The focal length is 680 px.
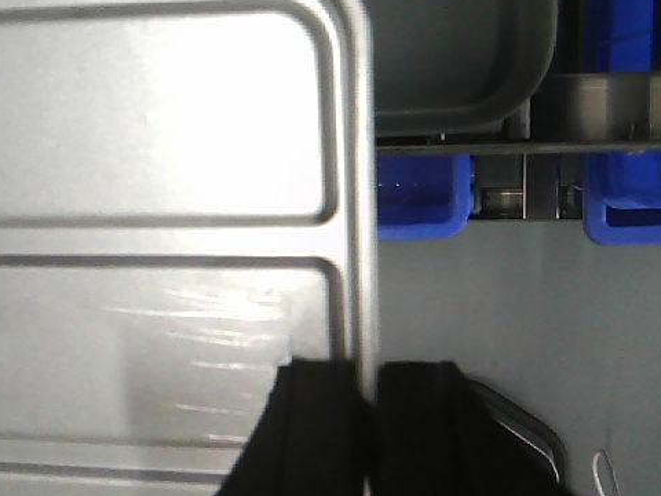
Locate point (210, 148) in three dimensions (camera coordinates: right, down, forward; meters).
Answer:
(-0.023, -0.019, 0.129)

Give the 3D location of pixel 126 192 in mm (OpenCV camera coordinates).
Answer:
(-40, -11, 135)

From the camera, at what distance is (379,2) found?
258mm

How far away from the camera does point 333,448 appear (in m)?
0.090

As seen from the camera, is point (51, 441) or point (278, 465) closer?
point (278, 465)

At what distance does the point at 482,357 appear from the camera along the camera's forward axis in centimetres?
107.4

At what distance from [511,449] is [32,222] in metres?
0.103

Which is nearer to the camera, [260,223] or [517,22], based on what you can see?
[260,223]

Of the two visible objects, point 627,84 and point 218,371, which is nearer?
point 218,371

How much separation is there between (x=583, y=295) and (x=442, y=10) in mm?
879

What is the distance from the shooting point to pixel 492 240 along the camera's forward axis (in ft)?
3.436

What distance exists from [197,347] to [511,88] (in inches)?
6.37

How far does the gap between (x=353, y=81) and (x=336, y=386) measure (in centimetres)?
5.5

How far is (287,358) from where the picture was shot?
0.450 feet

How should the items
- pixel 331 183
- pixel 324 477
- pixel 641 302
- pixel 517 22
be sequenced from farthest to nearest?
pixel 641 302 → pixel 517 22 → pixel 331 183 → pixel 324 477

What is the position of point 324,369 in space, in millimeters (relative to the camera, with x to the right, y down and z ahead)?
(-1, 20, 112)

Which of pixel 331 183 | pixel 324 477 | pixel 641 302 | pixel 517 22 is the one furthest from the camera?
pixel 641 302

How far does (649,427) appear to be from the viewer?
1053mm

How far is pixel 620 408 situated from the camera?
1.057m

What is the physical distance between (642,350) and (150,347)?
1.045m

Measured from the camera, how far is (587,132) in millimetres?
271

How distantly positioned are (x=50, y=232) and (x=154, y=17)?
0.158 feet

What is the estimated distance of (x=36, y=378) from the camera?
150 millimetres
